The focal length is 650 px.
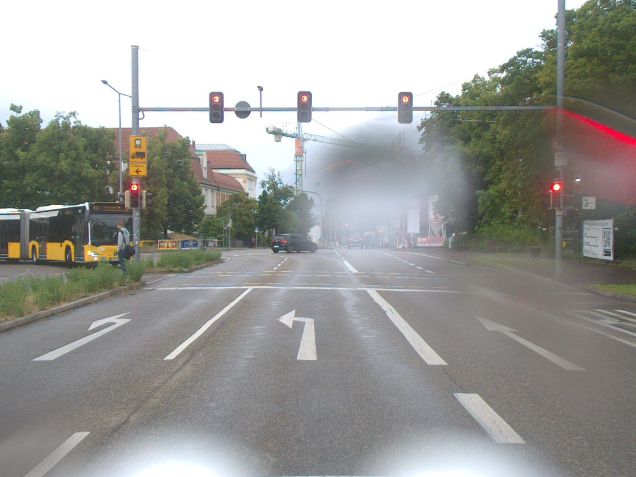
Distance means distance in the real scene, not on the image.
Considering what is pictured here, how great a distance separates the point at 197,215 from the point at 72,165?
15.2 m

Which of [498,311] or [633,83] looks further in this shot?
[633,83]

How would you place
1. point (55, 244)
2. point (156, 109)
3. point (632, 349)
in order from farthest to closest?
1. point (55, 244)
2. point (156, 109)
3. point (632, 349)

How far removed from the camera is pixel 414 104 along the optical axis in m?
22.9

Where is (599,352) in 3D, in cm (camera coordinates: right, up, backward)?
(385, -148, -901)

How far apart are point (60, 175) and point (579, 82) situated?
173ft

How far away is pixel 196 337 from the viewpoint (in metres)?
9.42

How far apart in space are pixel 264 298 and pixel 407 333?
18.9ft

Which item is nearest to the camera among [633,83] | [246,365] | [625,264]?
[246,365]

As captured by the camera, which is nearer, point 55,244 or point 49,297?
point 49,297

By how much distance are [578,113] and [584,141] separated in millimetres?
3361

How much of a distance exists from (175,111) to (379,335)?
15.6m

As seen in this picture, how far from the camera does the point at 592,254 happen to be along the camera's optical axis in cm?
3166

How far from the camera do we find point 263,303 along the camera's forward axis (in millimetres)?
14253

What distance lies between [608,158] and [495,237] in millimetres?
24444

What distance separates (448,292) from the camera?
17.3 metres

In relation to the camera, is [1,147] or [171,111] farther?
[1,147]

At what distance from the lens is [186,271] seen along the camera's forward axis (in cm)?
2547

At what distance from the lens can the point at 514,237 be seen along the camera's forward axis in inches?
1912

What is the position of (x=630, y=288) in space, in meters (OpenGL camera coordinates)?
(8.35, -1.26, -17.58)

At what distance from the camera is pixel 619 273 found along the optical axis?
23.8 metres

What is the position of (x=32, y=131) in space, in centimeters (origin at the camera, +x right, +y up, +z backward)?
(-3241, 1158, -7366)

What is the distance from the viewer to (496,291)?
17855mm
